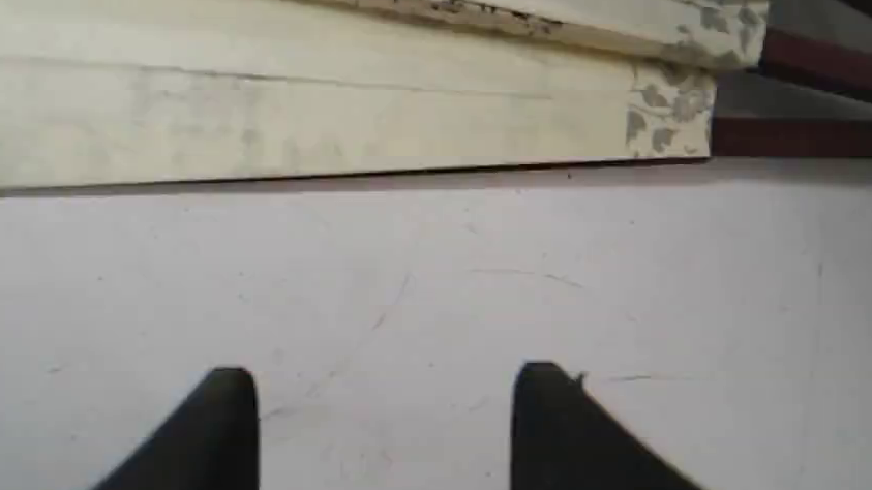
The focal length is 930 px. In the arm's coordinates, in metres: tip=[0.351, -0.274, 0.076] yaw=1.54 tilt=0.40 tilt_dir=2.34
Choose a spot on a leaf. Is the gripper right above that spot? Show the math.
Leaf: at (281, 120)
Spot straight below the gripper: (256, 308)
Gap right in the image ≈ 0.007 m
Gap up in the image ≈ 0.043 m
Image right, in the arm's axes = (cos(yaw), sin(yaw)) = (cos(1.54), sin(1.54)) = (0.031, 1.000)
Image up, in the arm's axes = (-sin(yaw), cos(yaw)) = (-1.000, 0.031)
Move = gap right × image right + gap up × image up = 0.007 × (0.031, 1.000) + 0.043 × (-1.000, 0.031) = (-0.043, 0.008) m
New position = tip + move = (0.351, -0.274) + (-0.043, 0.008) = (0.308, -0.266) m
Length of the move = √((-0.043)² + 0.008²) = 0.044 m
Lined up (within 0.02 m)? 0.044 ≥ 0.02, so no
